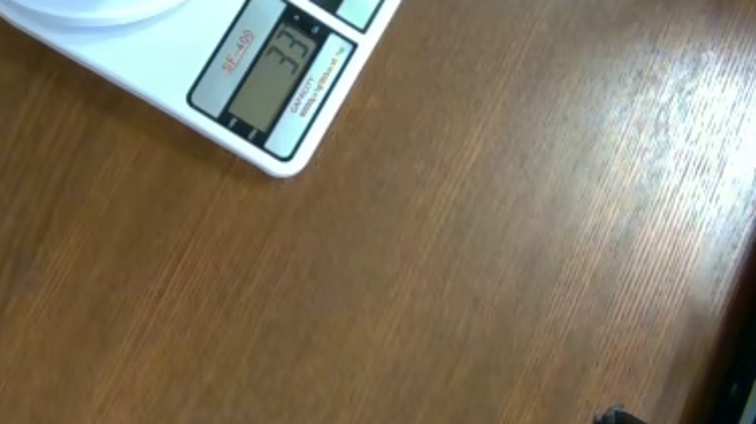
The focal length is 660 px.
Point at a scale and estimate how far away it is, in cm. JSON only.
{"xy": [227, 15], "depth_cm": 30.4}
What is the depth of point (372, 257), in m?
0.314
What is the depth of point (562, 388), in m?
0.310
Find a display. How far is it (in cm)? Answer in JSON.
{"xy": [284, 57], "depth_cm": 30.7}
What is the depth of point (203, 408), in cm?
30.0
